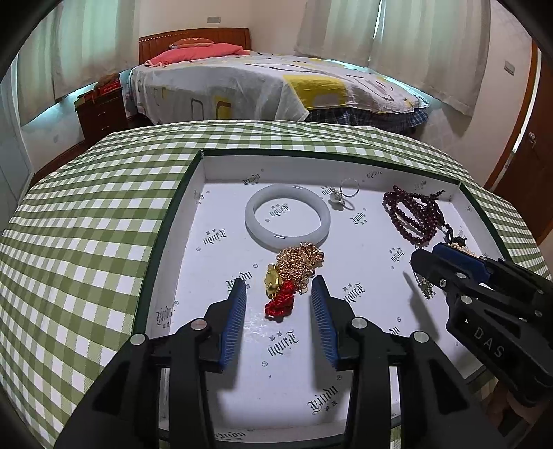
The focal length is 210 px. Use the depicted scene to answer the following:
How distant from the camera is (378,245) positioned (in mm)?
165

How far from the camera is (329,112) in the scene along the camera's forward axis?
1.598 feet

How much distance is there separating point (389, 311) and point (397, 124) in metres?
1.148

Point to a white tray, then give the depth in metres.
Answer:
[180, 263], 0.136 metres

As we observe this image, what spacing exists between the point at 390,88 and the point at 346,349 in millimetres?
1369

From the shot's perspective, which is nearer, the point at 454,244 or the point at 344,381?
the point at 344,381

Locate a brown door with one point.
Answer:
(532, 166)

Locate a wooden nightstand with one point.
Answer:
(104, 107)

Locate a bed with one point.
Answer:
[270, 86]

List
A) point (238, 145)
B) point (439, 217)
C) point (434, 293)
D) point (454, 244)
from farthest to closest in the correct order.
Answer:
1. point (238, 145)
2. point (439, 217)
3. point (454, 244)
4. point (434, 293)

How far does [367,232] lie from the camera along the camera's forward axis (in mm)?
173

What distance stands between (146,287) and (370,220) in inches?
7.20

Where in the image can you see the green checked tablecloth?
(86, 225)

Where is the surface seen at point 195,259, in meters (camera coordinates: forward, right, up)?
(0.142, -0.059, -0.020)

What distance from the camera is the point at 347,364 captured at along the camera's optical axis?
6.2 cm

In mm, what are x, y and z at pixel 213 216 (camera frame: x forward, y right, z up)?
(170, -54, 13)

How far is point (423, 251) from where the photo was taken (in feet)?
0.410

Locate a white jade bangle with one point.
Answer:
[287, 216]

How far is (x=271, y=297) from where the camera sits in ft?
0.414

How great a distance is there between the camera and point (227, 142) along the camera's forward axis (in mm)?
265

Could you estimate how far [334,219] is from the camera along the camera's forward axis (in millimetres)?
180

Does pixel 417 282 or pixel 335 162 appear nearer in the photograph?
pixel 417 282

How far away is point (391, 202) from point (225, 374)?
211 millimetres
